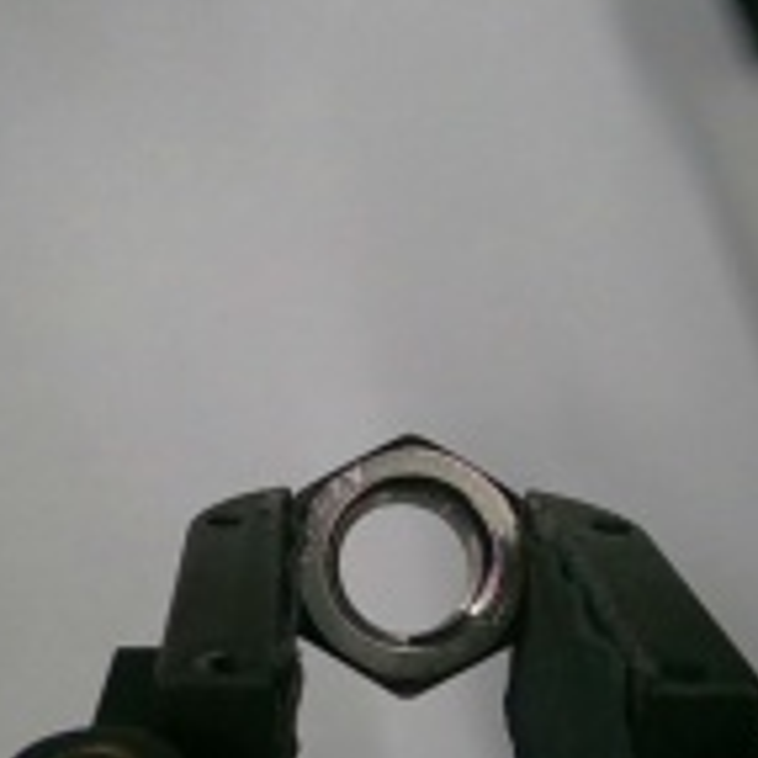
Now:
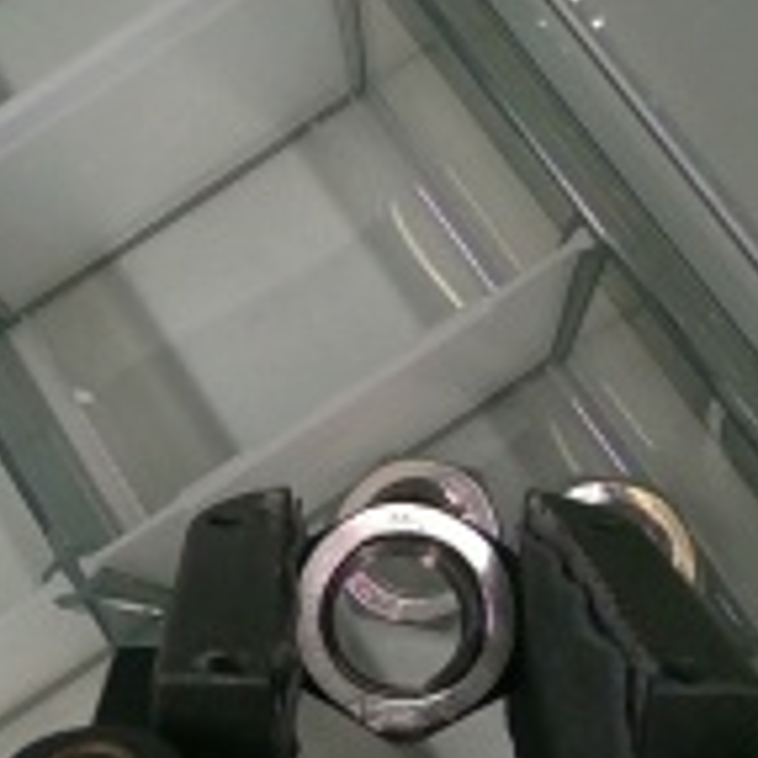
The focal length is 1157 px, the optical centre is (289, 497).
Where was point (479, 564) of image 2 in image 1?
moved
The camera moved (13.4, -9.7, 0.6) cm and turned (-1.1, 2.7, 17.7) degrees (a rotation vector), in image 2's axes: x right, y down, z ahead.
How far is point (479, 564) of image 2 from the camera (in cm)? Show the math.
In image 1: it moved, so can't triangulate
Depth by eye: about 9.2 cm
